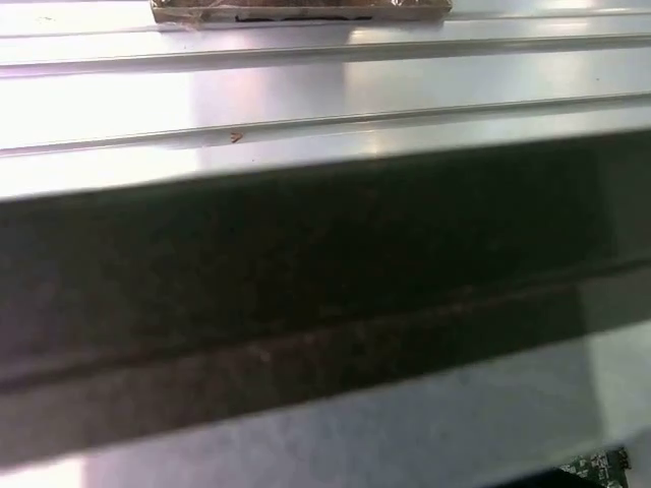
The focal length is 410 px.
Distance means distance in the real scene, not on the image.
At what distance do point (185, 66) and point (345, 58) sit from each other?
83 millimetres

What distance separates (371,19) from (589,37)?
0.139 m

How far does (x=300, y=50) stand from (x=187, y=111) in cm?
6.8

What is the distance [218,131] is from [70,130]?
0.219 ft

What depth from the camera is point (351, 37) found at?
219 mm

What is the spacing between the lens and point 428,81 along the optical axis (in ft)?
0.733

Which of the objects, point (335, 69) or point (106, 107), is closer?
point (106, 107)

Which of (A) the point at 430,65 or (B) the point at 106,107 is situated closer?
(B) the point at 106,107

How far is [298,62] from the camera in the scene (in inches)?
8.35

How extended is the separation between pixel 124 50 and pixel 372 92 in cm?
12.6

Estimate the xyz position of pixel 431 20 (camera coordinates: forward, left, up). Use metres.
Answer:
(0.229, -0.062, 0.130)

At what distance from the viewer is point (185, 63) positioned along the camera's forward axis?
20.0 centimetres

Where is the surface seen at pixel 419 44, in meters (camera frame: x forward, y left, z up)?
(0.226, -0.054, 0.115)

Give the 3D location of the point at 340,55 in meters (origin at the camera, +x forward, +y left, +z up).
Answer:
(0.217, -0.009, 0.104)

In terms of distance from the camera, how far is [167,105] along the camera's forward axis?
0.195 m

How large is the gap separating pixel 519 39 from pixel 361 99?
109 mm

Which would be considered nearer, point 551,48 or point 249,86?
point 249,86

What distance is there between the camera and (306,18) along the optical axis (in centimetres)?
21.4

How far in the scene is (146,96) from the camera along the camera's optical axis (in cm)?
19.4

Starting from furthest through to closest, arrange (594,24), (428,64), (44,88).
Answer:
(594,24)
(428,64)
(44,88)

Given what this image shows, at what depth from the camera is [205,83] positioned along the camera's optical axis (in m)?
0.201

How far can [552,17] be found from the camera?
244 millimetres

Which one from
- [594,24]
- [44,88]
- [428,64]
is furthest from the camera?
[594,24]
